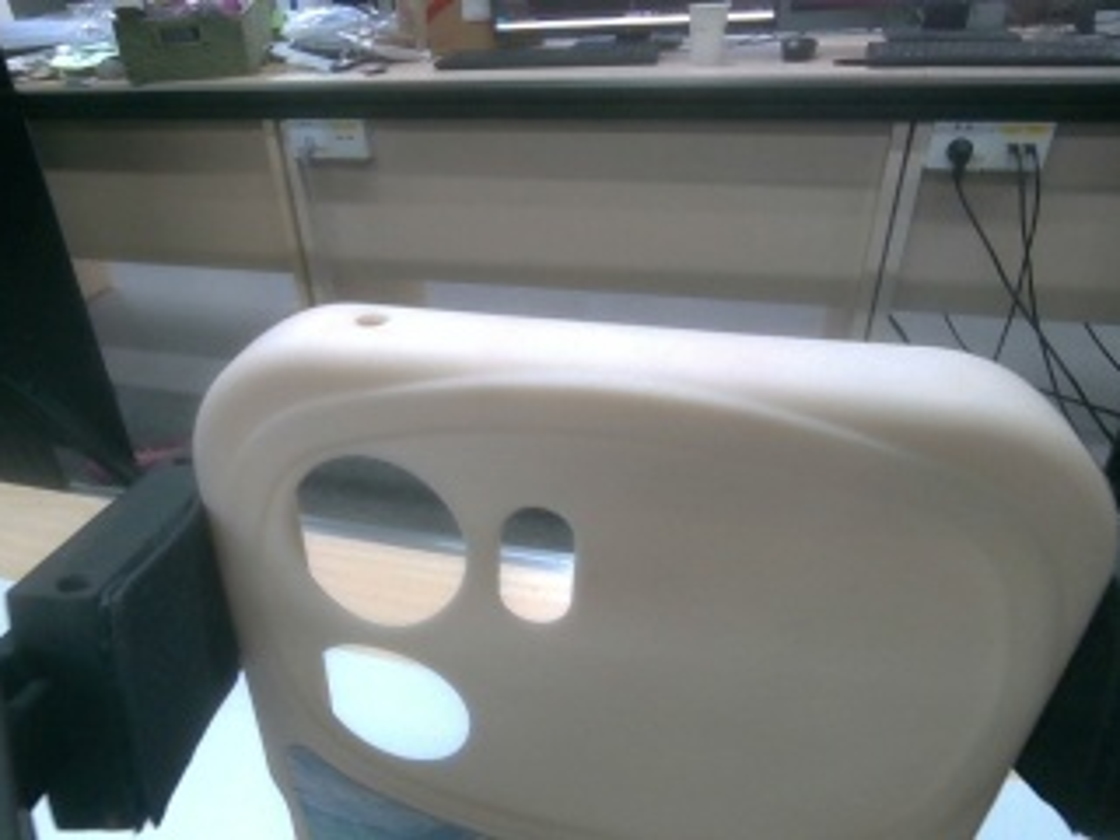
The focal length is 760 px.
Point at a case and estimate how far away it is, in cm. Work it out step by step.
Position in the image: (673, 596)
Endpoints: (225, 572), (1107, 572)
Apparent size = 1107 − 225 = 882 px
Actual size ≈ 8.4 cm
Depth = focal length × actual size / apparent size = 760 × 8.4 / 882 = 7.2 cm
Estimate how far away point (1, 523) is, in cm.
50.4
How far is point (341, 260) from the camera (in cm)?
171.5
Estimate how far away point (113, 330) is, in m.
2.334
